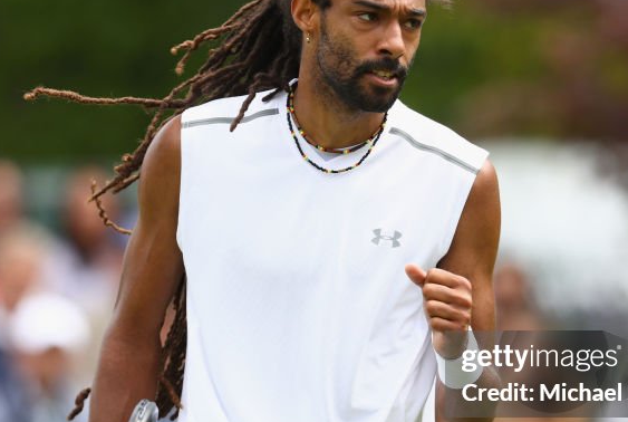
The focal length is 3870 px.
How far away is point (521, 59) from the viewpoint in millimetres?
39412

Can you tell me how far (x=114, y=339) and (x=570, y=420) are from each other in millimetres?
8554

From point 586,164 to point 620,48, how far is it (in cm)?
159

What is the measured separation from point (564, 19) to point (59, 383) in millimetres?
11682

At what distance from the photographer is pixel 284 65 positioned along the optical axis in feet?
28.6

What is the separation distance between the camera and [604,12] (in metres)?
25.4

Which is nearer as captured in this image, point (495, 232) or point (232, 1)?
point (495, 232)

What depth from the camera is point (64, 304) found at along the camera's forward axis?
58.7 feet

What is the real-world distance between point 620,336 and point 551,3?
660 inches

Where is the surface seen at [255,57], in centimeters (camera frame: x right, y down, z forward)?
(-13, -35, 887)

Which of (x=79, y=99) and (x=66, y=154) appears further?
(x=66, y=154)

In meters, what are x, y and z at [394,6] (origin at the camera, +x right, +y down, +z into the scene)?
(0.16, -0.42, 7.93)

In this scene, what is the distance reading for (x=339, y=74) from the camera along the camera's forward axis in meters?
8.07

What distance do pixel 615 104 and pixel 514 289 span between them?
9436mm

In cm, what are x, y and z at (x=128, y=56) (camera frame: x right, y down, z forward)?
(-205, -171, 4275)

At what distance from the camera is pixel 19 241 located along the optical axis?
60.2 ft

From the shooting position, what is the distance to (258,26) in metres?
8.86

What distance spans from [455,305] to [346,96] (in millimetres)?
607

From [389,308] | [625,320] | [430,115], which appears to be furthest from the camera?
[430,115]

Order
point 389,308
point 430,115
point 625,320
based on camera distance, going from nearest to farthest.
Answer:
point 389,308 → point 625,320 → point 430,115

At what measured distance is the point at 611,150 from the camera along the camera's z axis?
2576 cm

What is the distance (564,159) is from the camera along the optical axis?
30261 millimetres

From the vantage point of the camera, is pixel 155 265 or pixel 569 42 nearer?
pixel 155 265
